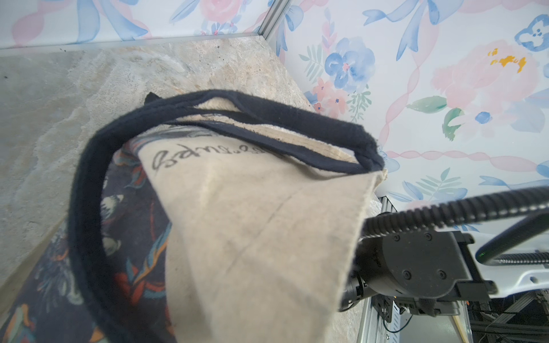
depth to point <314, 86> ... 675 mm.
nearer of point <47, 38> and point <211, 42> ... Point <47, 38>.
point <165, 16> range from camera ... 376 mm.
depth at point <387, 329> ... 446 mm.
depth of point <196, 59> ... 419 mm.
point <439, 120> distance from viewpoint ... 544 mm.
